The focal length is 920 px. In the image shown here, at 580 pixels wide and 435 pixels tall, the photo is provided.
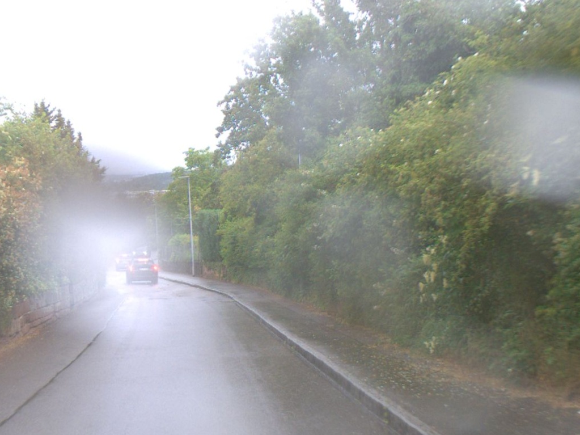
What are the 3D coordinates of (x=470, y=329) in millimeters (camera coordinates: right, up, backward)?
(2190, -1308, -11359)

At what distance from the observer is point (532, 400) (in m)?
9.16

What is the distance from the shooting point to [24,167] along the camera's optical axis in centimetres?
1616

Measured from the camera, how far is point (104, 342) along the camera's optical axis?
715 inches

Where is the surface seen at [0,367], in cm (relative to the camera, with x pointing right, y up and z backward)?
(-451, -223, -1386)

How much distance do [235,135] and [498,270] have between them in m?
27.5

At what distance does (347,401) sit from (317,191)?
1030 centimetres

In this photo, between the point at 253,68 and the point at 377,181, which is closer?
the point at 377,181

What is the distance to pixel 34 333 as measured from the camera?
752 inches

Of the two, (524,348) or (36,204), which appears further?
(36,204)

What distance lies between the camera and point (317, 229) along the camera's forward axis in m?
19.7

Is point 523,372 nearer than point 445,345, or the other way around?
point 523,372

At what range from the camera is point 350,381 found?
37.3ft

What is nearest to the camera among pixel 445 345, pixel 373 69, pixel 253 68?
pixel 445 345

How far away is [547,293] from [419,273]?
3.97m

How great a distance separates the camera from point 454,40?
44.8ft

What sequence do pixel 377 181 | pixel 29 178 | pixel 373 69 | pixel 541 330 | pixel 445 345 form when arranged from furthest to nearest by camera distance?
pixel 373 69, pixel 29 178, pixel 445 345, pixel 377 181, pixel 541 330

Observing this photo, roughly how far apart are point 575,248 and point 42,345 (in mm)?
11941

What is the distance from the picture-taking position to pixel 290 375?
13.0 m

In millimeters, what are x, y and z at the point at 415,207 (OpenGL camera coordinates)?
(1374, 106, -10245)

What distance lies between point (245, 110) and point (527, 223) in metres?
25.9

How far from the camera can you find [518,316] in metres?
9.39

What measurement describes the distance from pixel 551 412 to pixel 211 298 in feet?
101
